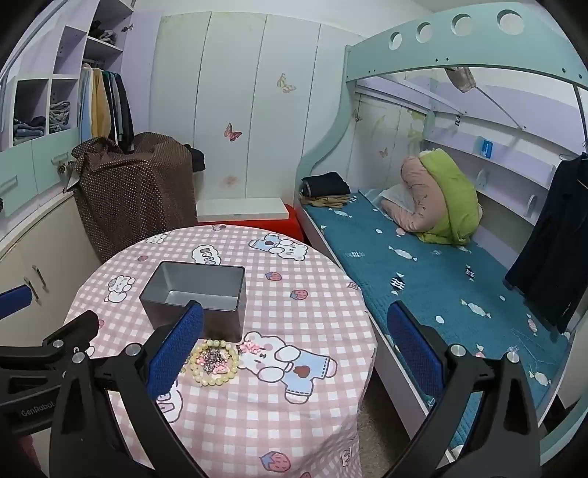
Point (189, 244) or point (324, 185), which one's closer?
=> point (189, 244)
Tell me the distance from the viewpoint to point (204, 111). I need it in cm. Round it.
=> 128
From the camera's point of view, which is nearer: point (187, 150) or point (258, 163)?
=> point (187, 150)
